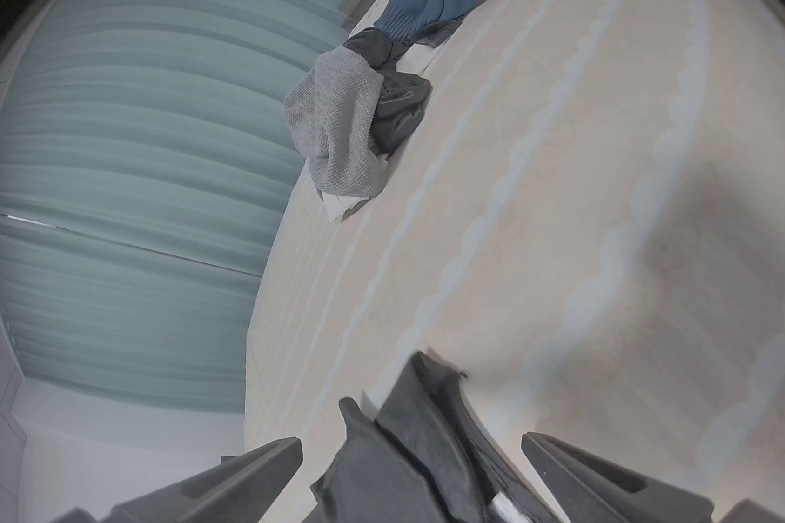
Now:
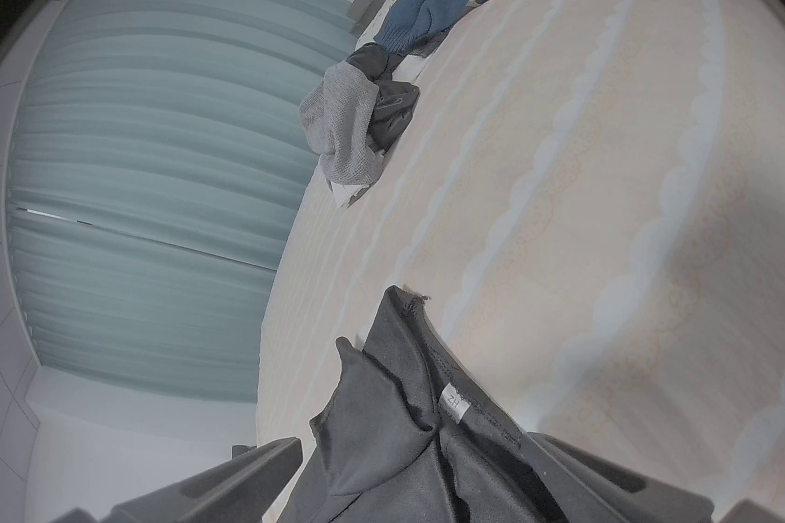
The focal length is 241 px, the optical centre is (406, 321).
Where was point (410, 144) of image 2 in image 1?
[424, 149]
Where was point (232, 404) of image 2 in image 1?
[221, 413]
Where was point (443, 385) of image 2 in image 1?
[494, 493]
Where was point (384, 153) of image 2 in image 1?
[388, 158]
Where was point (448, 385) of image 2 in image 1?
[501, 494]
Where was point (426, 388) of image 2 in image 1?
[474, 500]
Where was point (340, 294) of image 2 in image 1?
[338, 331]
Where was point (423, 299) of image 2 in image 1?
[461, 374]
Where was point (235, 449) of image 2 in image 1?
[224, 458]
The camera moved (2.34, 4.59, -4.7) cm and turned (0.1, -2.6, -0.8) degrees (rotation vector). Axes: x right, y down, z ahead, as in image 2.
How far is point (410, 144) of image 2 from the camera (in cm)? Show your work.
Match in image 1: (424, 149)
Lens distortion: too large to triangulate
Estimated depth ≈ 24.2 cm
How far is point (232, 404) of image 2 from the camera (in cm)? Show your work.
Match in image 1: (221, 413)
Lens distortion: too large to triangulate
Estimated depth ≈ 212.0 cm
